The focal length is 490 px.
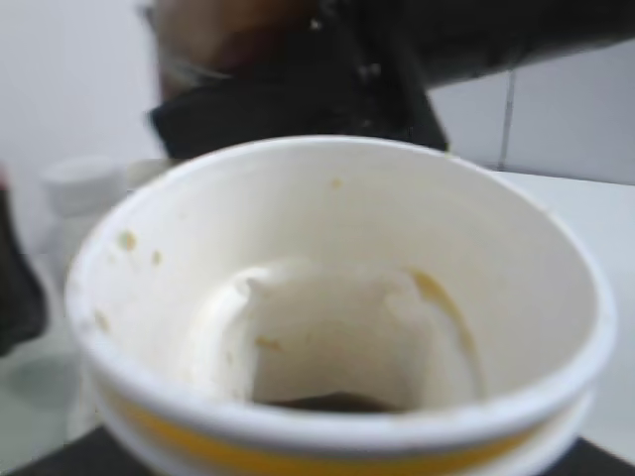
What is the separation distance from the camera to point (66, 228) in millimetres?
246

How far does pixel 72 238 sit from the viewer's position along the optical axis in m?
0.247

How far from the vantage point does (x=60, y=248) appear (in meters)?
0.249

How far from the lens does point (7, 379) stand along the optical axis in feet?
1.019
